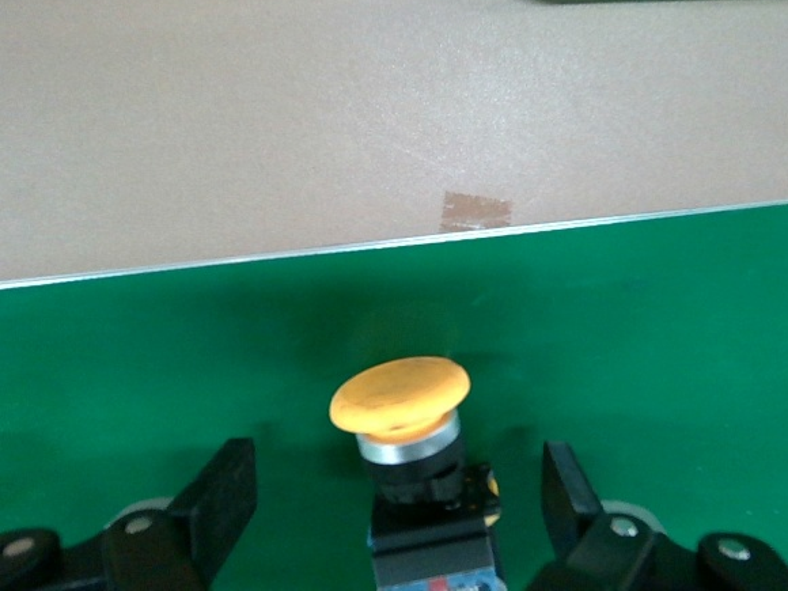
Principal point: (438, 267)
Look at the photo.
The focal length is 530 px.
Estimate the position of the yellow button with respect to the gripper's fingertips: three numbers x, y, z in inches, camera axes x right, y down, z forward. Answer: (0.0, -1.0, -1.0)
